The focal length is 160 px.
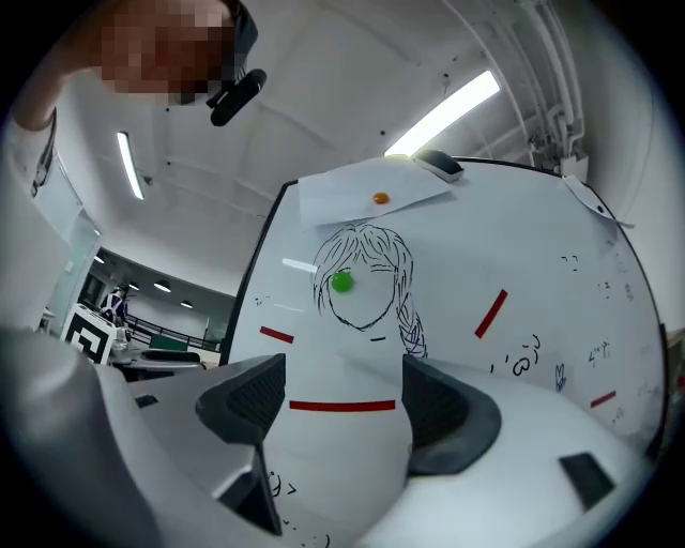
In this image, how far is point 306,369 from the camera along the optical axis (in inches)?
7.33

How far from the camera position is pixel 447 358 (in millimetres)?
153

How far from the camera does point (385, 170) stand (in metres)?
0.343

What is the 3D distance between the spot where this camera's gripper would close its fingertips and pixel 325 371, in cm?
9.8

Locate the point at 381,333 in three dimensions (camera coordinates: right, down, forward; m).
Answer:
(0.048, 0.070, 0.187)

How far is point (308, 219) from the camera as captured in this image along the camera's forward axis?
261 millimetres

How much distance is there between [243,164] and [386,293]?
3128mm

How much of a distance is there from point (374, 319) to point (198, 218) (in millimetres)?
4427

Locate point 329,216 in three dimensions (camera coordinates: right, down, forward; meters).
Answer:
(-0.023, -0.103, 0.272)

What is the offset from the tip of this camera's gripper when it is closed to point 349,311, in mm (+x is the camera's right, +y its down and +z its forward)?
(17, -5, 104)

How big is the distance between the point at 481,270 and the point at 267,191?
10.625ft

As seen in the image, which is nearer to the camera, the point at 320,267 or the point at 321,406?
the point at 321,406

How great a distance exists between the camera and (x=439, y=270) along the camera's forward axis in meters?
0.205

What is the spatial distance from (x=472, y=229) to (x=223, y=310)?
5.679 metres

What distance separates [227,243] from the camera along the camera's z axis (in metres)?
3.458

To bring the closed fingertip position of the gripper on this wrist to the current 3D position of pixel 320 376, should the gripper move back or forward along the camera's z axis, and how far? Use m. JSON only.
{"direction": "forward", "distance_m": 0.072}

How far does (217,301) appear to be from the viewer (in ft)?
13.293

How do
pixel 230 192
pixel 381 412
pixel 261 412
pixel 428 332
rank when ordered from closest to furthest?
pixel 261 412 → pixel 381 412 → pixel 428 332 → pixel 230 192

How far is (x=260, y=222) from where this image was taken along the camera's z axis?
3.116 meters

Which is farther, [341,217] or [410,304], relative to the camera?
[341,217]

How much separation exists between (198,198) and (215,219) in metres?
0.632

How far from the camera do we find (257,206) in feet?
9.395

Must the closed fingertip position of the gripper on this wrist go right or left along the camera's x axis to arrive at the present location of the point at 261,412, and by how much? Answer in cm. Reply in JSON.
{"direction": "left", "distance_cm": 2.9}

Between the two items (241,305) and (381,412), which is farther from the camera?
(241,305)

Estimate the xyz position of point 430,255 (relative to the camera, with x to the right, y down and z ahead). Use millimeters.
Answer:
(130, -30, 219)

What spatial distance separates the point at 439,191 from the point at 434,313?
248 mm

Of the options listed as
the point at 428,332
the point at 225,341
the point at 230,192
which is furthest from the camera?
the point at 230,192
